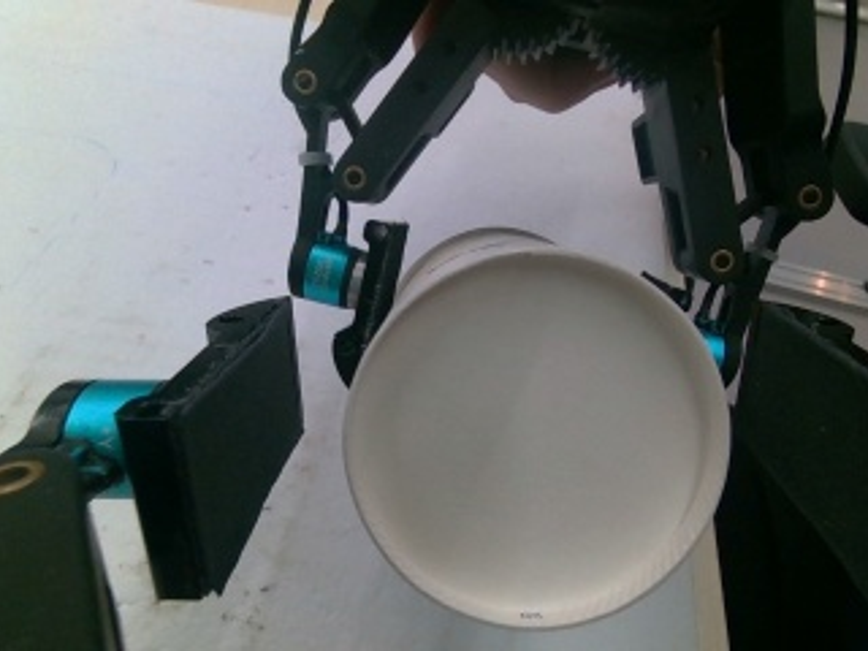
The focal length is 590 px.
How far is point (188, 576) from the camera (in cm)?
7.2
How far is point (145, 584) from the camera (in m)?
0.189
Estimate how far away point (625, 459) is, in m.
0.083
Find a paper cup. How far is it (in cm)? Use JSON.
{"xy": [535, 427], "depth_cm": 8.2}
